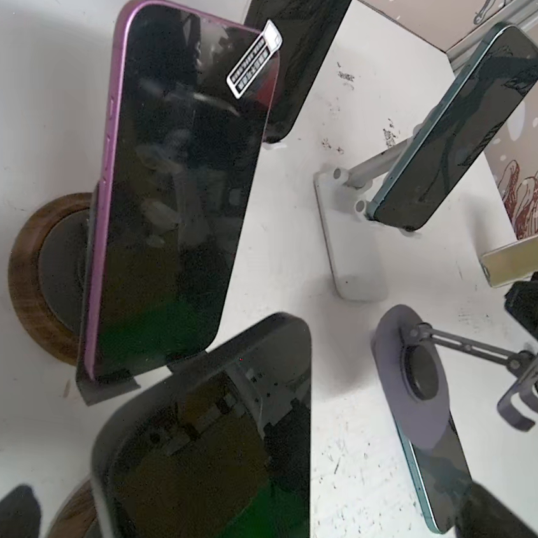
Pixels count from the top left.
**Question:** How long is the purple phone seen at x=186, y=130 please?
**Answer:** 14.2 cm.

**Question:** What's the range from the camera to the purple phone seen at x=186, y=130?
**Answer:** 16.1 cm.

